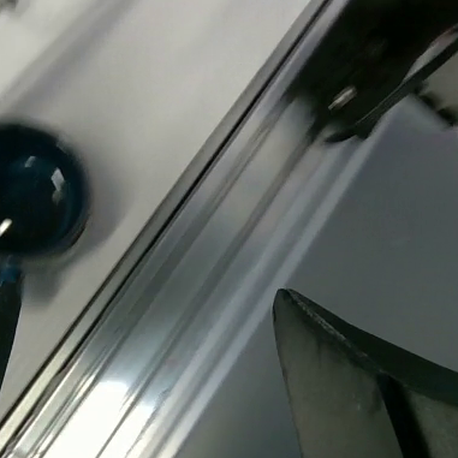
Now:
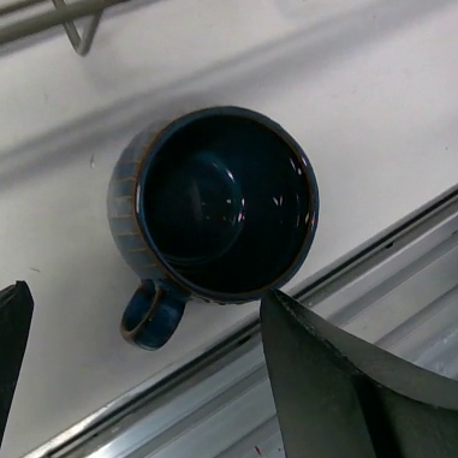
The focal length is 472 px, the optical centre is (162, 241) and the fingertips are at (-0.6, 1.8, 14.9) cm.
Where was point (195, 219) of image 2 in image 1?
[35, 213]
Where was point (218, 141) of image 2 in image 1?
[13, 149]
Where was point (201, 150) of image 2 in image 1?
[11, 161]
